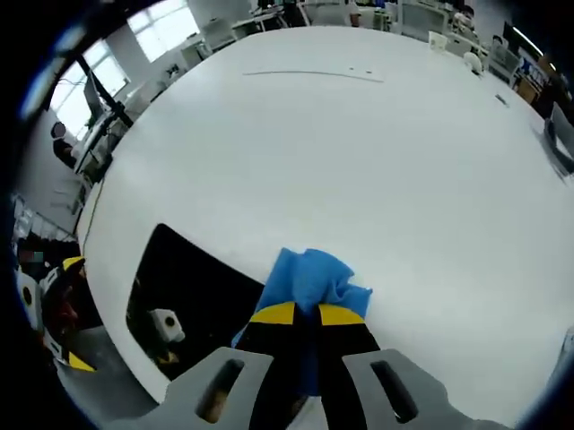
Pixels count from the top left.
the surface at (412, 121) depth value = 189 millimeters.
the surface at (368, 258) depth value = 139 millimeters.
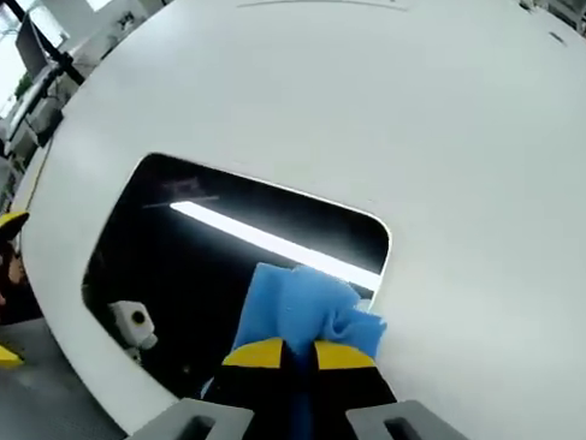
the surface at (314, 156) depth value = 177 millimeters.
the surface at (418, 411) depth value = 51 millimeters.
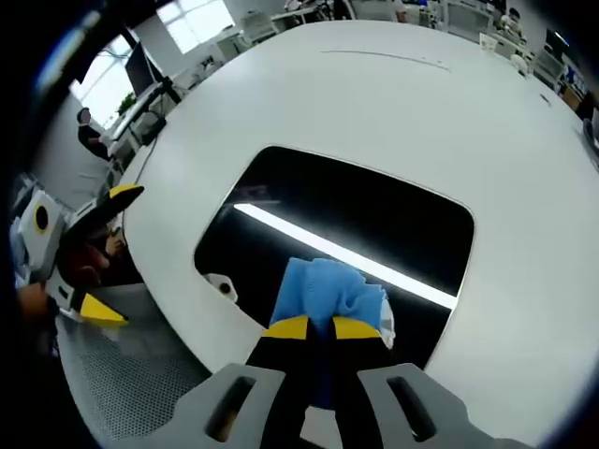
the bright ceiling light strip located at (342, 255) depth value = 145 millimeters.
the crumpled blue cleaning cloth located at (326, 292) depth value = 108 millimeters.
